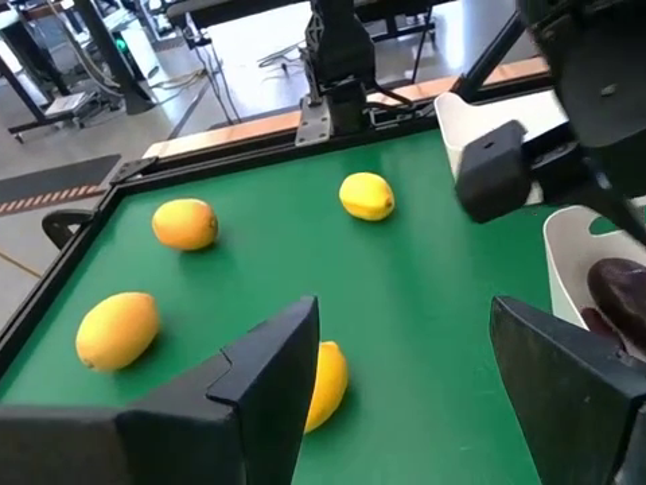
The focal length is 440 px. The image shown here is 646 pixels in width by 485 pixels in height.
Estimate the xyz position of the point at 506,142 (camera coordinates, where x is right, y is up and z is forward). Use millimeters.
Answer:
(97, 53, 221)

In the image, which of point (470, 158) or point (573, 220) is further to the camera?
point (573, 220)

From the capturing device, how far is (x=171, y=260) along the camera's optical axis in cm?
52.7

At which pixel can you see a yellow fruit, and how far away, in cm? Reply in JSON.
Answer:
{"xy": [327, 384], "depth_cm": 29.7}

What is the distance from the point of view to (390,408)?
307mm

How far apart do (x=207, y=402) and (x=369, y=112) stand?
1.973 feet

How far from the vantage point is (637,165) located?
13.5 centimetres

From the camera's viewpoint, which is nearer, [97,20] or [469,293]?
[469,293]

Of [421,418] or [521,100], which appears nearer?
[421,418]

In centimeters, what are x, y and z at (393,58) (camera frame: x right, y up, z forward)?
(52.2, 134.3, 316.2)

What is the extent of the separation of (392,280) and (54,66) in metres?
4.76

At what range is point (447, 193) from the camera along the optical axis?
47.6 cm

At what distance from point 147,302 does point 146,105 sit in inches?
149.09

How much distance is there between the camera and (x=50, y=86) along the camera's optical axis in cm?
414.5

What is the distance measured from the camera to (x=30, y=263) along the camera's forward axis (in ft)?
7.75

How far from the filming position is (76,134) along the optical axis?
3736 mm

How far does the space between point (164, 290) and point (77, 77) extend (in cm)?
473.1

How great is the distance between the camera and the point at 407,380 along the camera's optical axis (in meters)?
0.32
